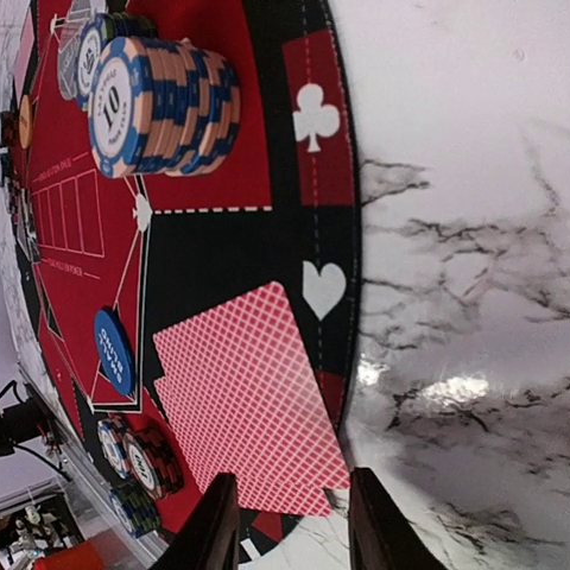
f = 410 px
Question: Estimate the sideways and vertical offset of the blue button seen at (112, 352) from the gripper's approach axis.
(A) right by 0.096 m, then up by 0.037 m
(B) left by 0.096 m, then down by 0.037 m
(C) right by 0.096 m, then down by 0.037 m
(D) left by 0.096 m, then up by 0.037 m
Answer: B

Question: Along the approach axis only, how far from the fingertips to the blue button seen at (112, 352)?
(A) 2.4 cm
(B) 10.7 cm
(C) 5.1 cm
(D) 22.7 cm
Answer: B

